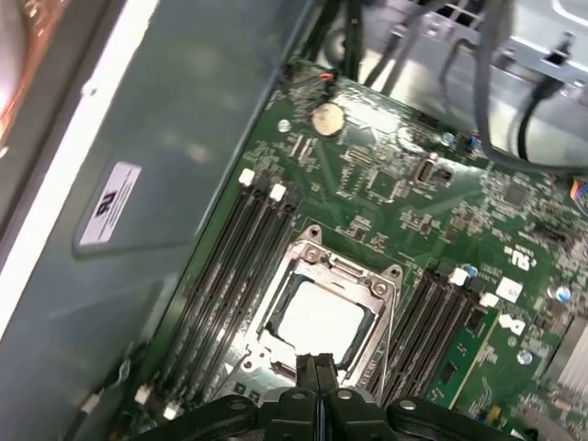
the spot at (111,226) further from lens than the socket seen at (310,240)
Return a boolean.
False

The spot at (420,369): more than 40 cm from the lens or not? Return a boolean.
False

